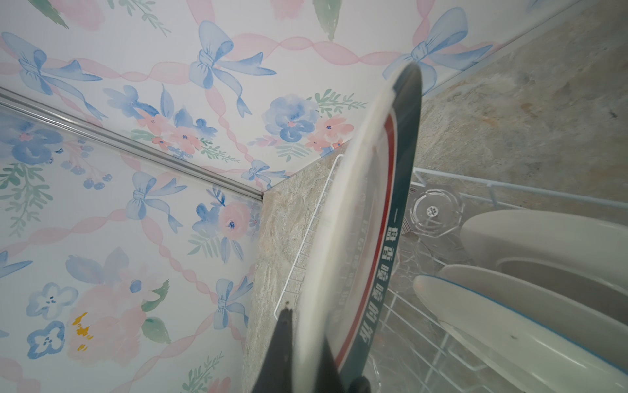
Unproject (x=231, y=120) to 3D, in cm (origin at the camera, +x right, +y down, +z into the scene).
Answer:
(-17.5, -19.1, 58.7)

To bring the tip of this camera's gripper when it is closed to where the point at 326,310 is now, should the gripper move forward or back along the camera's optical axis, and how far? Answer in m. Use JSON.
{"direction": "back", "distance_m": 0.026}

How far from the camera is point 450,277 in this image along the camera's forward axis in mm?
216

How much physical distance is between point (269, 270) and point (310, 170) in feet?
1.077

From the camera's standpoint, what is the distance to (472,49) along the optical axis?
39.5 cm

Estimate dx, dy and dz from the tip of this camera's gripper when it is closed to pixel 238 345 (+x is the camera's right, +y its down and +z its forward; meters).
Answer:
(-0.190, 0.410, 0.633)

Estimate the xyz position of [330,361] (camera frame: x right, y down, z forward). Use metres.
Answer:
(0.010, 0.046, 0.065)

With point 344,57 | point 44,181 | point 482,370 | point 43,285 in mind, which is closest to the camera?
point 482,370

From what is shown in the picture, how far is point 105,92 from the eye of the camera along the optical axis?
1.732 feet

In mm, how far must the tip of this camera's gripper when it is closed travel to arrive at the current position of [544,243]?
206

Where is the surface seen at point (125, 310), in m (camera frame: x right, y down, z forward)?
(-0.440, 0.275, 0.566)

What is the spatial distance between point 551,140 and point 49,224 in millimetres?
964

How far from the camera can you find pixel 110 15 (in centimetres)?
38.8

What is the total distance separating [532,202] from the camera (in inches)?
11.36

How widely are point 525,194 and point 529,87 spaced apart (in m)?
0.156

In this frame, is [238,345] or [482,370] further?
[238,345]

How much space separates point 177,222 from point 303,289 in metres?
0.752

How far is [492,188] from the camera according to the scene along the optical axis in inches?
12.74

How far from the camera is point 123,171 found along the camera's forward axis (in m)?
0.657

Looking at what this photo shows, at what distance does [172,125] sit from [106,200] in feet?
0.872

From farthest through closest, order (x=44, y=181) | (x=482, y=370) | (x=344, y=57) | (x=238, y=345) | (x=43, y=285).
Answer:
1. (x=238, y=345)
2. (x=44, y=181)
3. (x=43, y=285)
4. (x=344, y=57)
5. (x=482, y=370)

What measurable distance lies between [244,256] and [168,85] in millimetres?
563

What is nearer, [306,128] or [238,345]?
[306,128]

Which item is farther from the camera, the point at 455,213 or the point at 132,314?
the point at 132,314

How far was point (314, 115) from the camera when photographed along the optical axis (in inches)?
21.76

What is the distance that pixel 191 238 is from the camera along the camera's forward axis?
0.727 m

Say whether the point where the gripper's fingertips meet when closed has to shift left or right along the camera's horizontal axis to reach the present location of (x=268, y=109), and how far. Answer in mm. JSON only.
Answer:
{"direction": "left", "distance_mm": 71}
